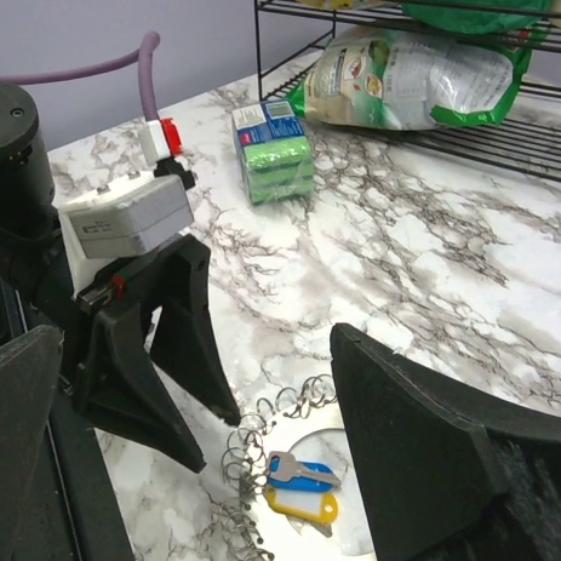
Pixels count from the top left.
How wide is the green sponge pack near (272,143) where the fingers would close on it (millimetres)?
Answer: 78
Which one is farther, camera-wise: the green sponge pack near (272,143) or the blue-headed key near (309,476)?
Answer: green sponge pack
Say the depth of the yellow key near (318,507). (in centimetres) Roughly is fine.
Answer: 32
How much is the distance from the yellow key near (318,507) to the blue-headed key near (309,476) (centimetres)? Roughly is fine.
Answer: 2
